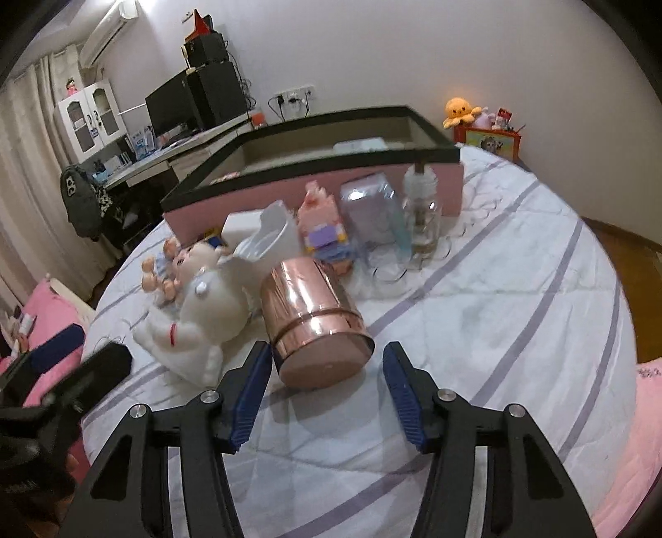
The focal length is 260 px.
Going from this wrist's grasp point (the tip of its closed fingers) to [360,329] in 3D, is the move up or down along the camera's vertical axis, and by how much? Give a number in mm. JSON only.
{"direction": "up", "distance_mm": 18}

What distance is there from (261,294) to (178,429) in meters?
0.079

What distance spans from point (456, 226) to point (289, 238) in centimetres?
12.9

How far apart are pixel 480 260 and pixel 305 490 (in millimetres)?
169

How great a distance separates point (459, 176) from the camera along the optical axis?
16.9 cm

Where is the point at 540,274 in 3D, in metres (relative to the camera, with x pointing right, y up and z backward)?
(0.146, 0.007, -0.129)

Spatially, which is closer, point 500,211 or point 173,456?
point 173,456

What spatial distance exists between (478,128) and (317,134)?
0.983m

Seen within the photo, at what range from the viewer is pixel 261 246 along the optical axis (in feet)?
0.482

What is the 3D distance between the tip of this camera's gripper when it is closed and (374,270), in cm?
6.6

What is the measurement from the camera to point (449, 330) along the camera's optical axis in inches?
4.82

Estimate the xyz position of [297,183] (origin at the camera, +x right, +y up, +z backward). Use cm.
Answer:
(-2.2, 7.9, -19.0)

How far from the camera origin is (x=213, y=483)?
4.2 centimetres

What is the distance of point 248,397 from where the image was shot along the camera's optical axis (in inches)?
3.12

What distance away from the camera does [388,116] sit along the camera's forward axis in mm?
319

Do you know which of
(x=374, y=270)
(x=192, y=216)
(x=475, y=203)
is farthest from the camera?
(x=192, y=216)

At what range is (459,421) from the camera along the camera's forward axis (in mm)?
61

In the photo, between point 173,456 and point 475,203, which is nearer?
point 173,456

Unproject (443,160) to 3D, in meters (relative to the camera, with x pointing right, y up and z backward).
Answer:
(0.089, 0.093, -0.163)

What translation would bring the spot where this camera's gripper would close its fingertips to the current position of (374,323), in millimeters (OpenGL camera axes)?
(26, 15, -9)

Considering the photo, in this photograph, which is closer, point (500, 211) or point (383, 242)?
point (383, 242)

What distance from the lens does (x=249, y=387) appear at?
8.2cm

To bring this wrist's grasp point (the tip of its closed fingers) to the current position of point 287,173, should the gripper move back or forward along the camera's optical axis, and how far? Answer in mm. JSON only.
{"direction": "forward", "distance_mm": 56}

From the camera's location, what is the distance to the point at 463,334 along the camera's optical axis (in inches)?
4.67

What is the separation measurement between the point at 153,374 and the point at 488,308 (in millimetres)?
217

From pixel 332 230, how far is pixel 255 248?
0.156 ft

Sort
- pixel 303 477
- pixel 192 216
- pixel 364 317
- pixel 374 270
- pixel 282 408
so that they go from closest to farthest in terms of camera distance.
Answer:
1. pixel 303 477
2. pixel 282 408
3. pixel 364 317
4. pixel 374 270
5. pixel 192 216
